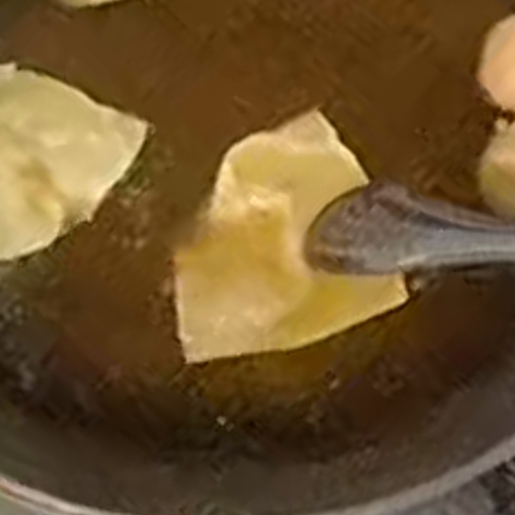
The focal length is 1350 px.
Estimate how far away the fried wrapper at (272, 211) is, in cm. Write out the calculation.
Edge pixels: (184, 359), (403, 277)
Physical size ≈ 11.6 cm
Size in pixels = √((403 - 184)² + (359 - 277)²) = 234 px
Distance from the camera = focal length × physical size / size in pixels = 1350 × 11.6 / 234 = 66.9 cm
